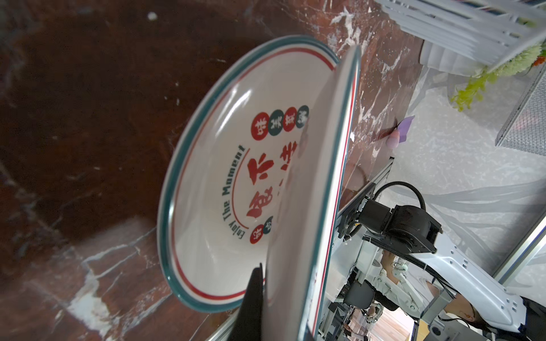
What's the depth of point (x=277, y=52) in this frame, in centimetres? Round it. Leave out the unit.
10
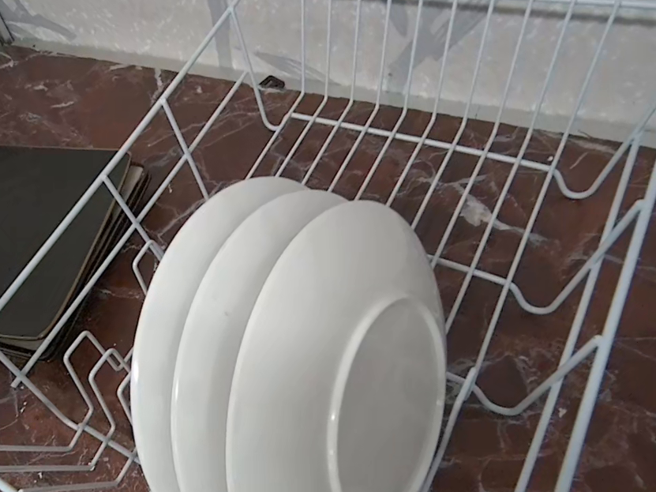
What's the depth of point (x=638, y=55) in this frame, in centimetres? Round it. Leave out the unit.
52
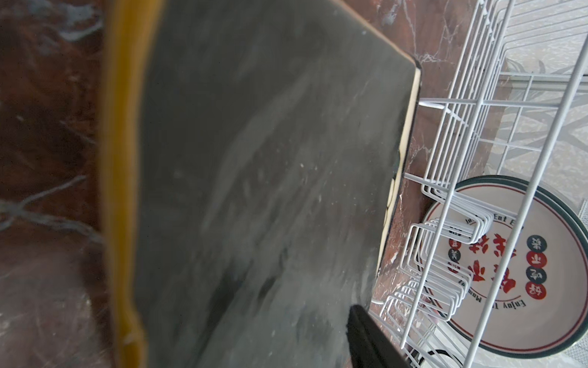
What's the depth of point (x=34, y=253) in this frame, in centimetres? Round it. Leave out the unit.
9
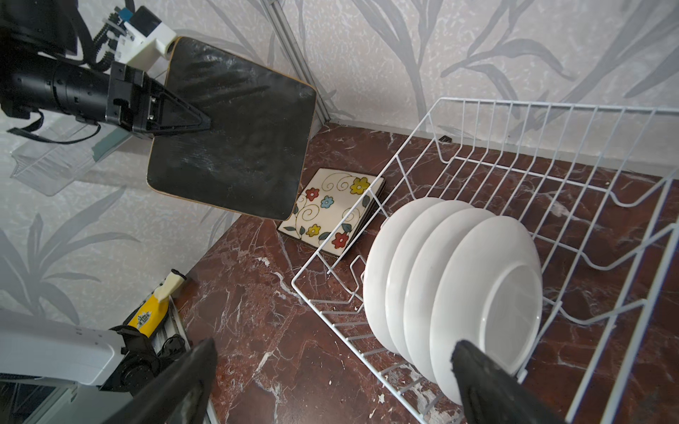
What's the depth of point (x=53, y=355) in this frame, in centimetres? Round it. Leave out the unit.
32
